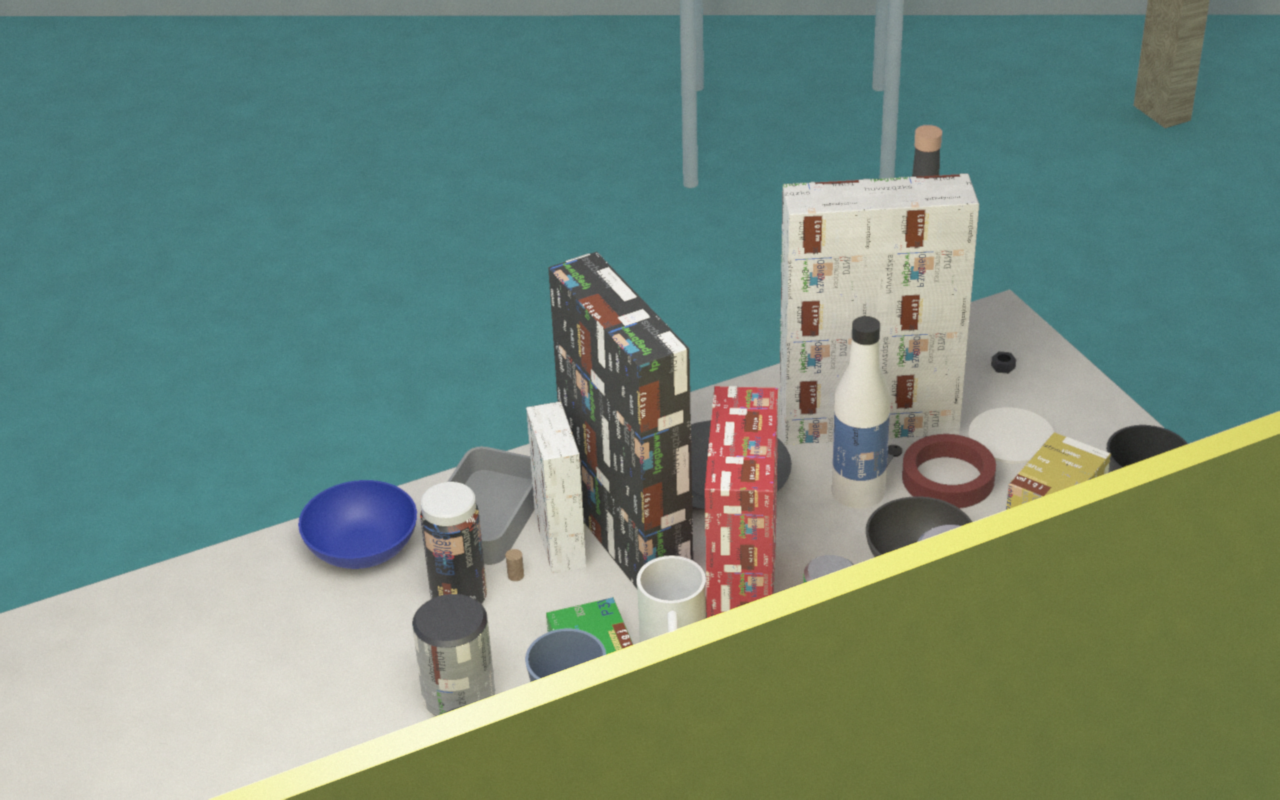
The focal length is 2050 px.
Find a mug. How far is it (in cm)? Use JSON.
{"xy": [670, 596], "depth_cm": 212.7}
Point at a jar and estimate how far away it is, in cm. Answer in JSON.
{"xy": [453, 541], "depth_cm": 209.0}
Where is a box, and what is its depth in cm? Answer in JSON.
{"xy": [887, 278], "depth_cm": 223.0}
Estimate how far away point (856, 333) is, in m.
2.151
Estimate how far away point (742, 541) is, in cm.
201.2
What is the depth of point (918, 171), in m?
2.345
